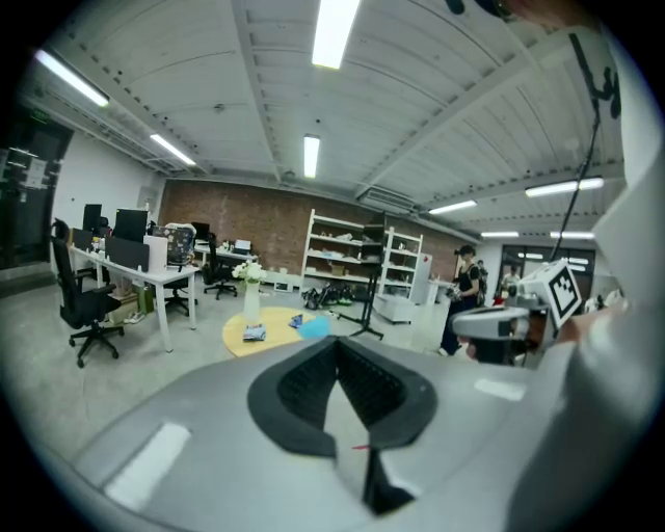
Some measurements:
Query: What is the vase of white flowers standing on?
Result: The vase of white flowers is standing on a round, light wood-coloured table.
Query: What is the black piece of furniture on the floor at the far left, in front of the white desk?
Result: It is a black office chair with wheels.
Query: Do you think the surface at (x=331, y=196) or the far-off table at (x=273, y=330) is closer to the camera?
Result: That would be the far-off table at (x=273, y=330).
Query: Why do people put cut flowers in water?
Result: Water keeps cut flowers fresh for longer, because they can still drink it through their stems.
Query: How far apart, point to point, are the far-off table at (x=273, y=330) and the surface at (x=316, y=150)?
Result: 2.19 m
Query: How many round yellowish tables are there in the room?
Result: There is one round yellowish table.
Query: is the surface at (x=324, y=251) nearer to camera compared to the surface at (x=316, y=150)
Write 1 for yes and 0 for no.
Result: 0
